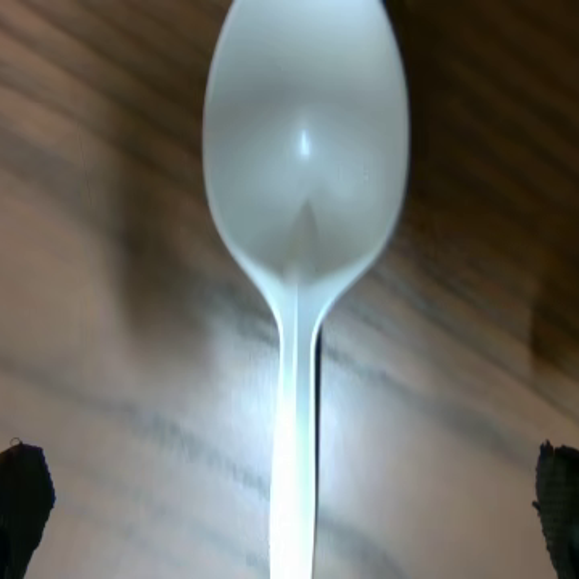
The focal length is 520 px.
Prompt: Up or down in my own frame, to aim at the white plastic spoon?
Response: up

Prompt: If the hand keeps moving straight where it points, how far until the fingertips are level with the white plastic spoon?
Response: ~2.7 centimetres

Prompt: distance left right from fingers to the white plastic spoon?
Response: right: 0.4 centimetres

